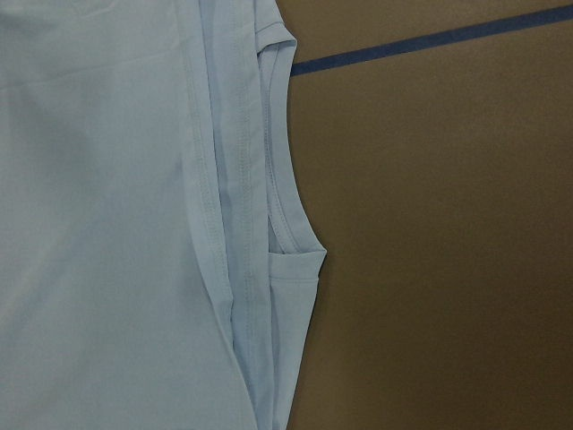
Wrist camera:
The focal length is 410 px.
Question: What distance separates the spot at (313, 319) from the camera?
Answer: 26.5 cm

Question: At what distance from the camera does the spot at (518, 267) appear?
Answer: 23.9 cm

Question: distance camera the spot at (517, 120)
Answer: 25.5 cm

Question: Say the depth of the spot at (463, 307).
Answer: 24.2 cm

